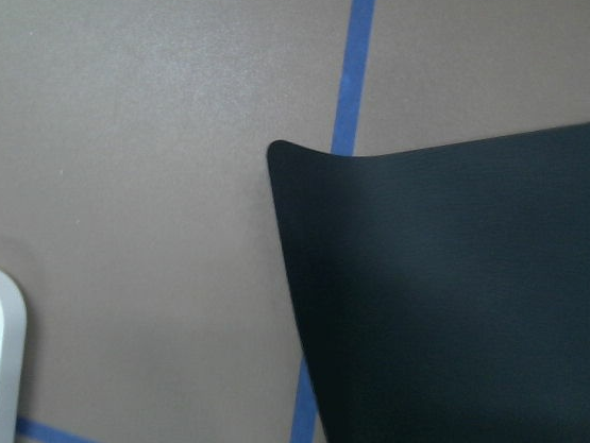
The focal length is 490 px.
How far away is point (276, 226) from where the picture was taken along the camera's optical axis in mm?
209

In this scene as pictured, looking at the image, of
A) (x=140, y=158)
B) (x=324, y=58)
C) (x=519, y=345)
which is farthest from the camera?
(x=140, y=158)

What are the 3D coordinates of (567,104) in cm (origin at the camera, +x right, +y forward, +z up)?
(10.1, 18.1, 4.3)

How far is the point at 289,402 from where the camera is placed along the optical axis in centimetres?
20.7

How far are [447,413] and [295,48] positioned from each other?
0.161 metres

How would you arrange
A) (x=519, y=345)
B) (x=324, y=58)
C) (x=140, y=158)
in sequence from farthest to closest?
(x=140, y=158) → (x=324, y=58) → (x=519, y=345)

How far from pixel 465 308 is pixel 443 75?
0.092m

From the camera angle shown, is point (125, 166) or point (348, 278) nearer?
point (348, 278)

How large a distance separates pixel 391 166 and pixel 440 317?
2.51 inches

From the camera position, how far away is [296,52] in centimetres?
20.9

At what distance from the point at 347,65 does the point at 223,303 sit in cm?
11.5

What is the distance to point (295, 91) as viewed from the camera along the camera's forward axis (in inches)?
8.22

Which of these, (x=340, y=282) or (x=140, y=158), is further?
(x=140, y=158)

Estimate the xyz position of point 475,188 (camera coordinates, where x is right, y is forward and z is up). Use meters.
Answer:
(0.071, 0.193, 0.013)

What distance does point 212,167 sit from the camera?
0.716 ft

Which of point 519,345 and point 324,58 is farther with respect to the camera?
point 324,58

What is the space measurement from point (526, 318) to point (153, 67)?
0.631 feet

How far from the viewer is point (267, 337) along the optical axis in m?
0.210

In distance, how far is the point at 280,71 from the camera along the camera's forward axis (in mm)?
211

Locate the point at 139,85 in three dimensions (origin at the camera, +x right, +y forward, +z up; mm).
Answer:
(-73, 230, 64)

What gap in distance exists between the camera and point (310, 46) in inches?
8.16

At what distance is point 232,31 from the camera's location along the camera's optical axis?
0.217 metres

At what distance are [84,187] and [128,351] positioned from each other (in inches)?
3.20
